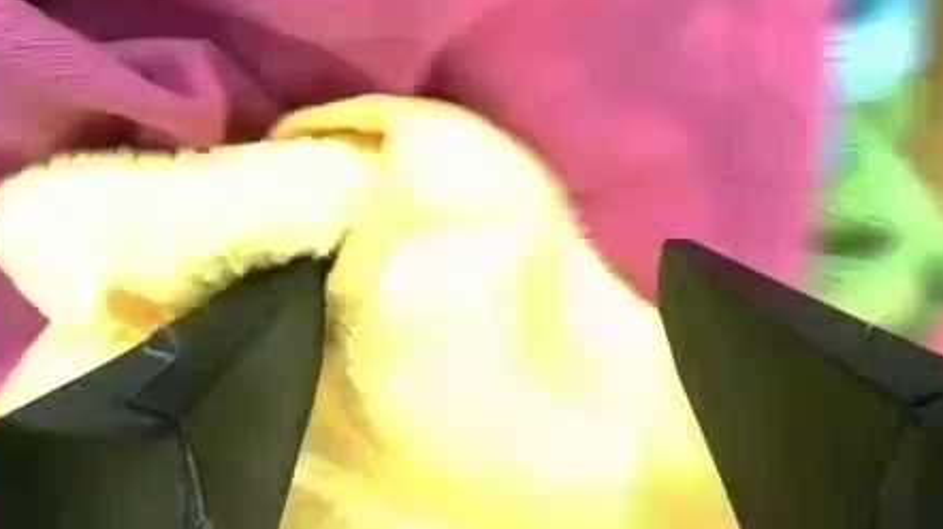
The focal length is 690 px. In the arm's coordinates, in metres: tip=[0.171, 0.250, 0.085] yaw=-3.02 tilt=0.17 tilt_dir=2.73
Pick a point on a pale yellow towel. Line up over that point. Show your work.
Pale yellow towel: at (387, 184)
Going straight down, the gripper lands at: (515, 280)
Gap right in the picture ≈ -0.019 m
Gap up in the picture ≈ 0.018 m
Picture right, in the arm's axes = (cos(yaw), sin(yaw)) = (cos(-3.02), sin(-3.02)) = (-0.993, -0.121)
Picture up, in the arm's axes = (-sin(yaw), cos(yaw)) = (0.121, -0.993)
Move = gap right × picture right + gap up × picture up = -0.019 × (-0.993, -0.121) + 0.018 × (0.121, -0.993) = (0.021, -0.016) m
Goal = tip + move = (0.171, 0.250) + (0.021, -0.016) = (0.192, 0.234) m
Distance to move = √(0.021² + (-0.016)²) = 0.026 m
Lined up before the move (within 0.02 m)? 0.026 ≥ 0.02, so no
